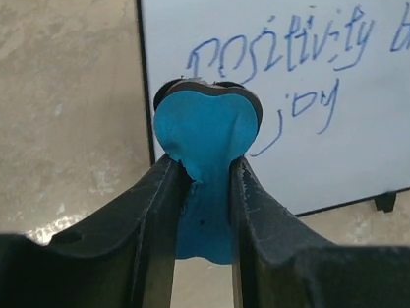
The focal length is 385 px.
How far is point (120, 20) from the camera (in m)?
0.525
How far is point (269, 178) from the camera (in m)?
0.423
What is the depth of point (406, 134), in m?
0.460
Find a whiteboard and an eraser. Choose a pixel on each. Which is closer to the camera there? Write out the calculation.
Whiteboard: pixel (388, 116), depth ~ 43.6 cm
Eraser: pixel (205, 136), depth ~ 12.9 cm
Depths: 12.9 < 43.6
Closer: eraser
